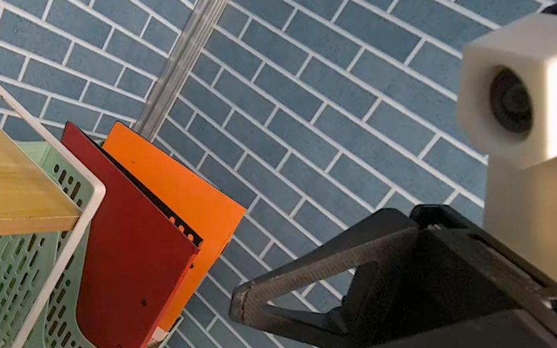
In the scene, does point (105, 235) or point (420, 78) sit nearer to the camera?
point (105, 235)

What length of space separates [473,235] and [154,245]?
37.3 cm

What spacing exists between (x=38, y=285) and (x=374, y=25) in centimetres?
57.6

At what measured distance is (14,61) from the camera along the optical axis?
563 millimetres

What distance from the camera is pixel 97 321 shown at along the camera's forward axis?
1.797ft

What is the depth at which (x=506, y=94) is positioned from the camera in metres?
0.16

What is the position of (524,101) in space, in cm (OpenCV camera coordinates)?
(6.5, -1.6, 15.9)

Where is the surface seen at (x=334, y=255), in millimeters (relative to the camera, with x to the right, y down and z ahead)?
(19, 29, 176)

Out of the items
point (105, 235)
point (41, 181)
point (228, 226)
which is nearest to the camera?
point (41, 181)

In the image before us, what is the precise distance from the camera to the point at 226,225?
68.2cm

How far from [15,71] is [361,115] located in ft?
1.63

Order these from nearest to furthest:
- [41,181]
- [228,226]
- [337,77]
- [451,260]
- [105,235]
1. [451,260]
2. [41,181]
3. [105,235]
4. [228,226]
5. [337,77]

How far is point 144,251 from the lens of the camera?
0.51m

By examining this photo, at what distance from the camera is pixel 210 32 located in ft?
2.75

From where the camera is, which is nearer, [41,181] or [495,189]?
[495,189]

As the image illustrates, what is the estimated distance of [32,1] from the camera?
1.789ft

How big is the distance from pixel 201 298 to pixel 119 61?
410 mm

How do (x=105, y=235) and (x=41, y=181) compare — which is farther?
(x=105, y=235)

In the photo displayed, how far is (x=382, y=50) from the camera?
75.0 centimetres

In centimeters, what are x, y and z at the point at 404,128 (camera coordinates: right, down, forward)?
(16.1, -5.0, 73.1)

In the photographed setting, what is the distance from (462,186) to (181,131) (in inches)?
17.61

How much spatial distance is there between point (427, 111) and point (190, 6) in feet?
1.31

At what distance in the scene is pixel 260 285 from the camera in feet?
0.55
